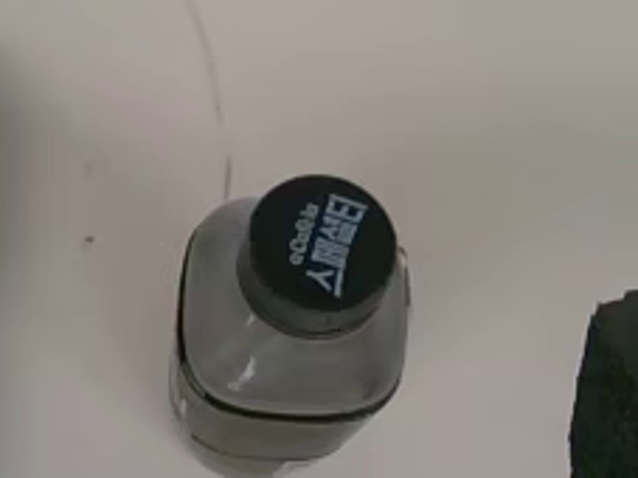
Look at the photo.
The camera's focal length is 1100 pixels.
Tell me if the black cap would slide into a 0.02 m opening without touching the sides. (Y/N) N.
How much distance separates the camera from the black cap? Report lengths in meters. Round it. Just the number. 0.28
